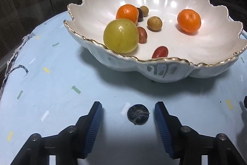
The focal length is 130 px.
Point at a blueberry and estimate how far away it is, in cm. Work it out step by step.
Pixel: (137, 114)
Endpoints: (132, 122), (144, 105)
Apparent size = sqrt((144 - 132)**2 + (122 - 105)**2) = 21 px
Actual size ~ 2.1 cm
Distance from the camera = focal length * actual size / apparent size = 130 * 2.1 / 21 = 13.0 cm
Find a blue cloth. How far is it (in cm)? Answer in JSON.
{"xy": [49, 88], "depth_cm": 15.1}
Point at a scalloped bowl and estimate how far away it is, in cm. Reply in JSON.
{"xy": [223, 63], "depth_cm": 8.9}
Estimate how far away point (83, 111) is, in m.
0.13
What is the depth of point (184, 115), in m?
0.13
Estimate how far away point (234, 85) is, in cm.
14.8
